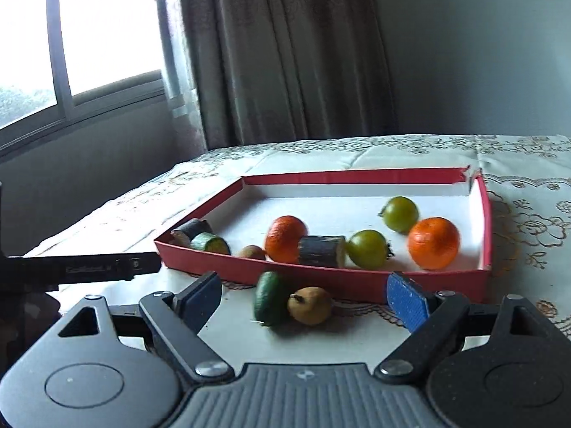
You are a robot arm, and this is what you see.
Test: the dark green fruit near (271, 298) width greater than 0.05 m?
Nope

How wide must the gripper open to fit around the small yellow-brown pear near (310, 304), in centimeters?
3.1 cm

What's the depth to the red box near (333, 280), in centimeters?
21.7 cm

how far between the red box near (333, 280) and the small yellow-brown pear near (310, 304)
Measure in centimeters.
2.6 cm

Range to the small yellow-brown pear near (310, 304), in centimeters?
20.2 cm

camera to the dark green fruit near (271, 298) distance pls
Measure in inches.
8.3 in

